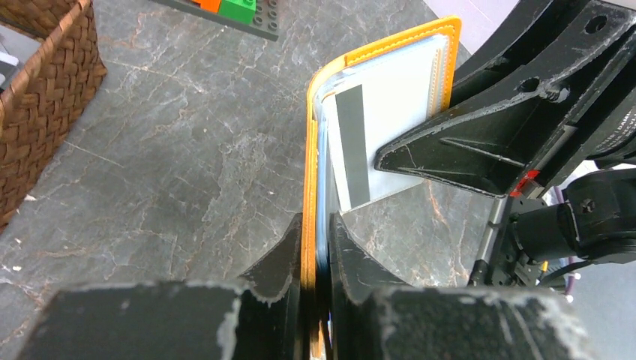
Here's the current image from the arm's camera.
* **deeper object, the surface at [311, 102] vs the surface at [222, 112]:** the surface at [222, 112]
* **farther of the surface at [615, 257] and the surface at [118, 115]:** the surface at [615, 257]
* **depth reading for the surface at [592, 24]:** 14 centimeters
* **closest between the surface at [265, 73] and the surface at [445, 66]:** the surface at [445, 66]
